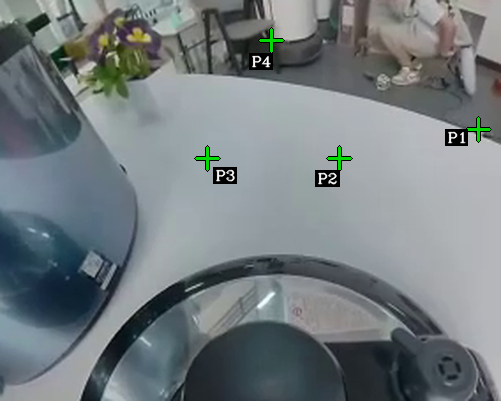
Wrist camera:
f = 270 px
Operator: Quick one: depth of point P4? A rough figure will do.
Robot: 210 centimeters
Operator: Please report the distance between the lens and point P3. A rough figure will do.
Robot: 31 centimeters
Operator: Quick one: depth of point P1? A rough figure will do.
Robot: 151 centimeters
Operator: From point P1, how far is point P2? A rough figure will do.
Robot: 196 centimeters
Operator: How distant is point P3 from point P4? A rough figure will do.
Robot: 219 centimeters
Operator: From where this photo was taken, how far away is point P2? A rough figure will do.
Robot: 28 centimeters
